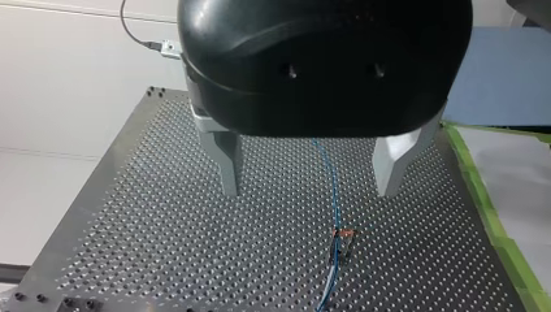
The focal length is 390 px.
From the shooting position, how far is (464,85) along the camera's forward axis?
1207 mm

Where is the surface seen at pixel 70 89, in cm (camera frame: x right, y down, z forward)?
(-86.9, -32.9, 164.8)

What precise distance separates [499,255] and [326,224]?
1.052 feet

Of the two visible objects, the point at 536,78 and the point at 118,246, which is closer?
the point at 118,246

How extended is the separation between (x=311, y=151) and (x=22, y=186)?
4.656ft

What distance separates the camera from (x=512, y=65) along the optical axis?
4.081 ft

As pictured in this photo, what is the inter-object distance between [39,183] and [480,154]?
67.79 inches

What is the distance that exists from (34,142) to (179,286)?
62.76 inches

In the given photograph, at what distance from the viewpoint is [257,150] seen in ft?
3.002

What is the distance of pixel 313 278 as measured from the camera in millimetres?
646

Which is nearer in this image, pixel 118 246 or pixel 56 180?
pixel 118 246

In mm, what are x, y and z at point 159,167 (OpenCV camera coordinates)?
(-254, -3, 830)

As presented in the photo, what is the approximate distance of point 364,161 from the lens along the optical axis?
921 millimetres

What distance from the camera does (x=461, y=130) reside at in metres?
1.093

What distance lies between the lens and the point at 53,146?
1835mm

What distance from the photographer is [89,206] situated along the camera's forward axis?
721mm

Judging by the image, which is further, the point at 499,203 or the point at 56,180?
the point at 56,180
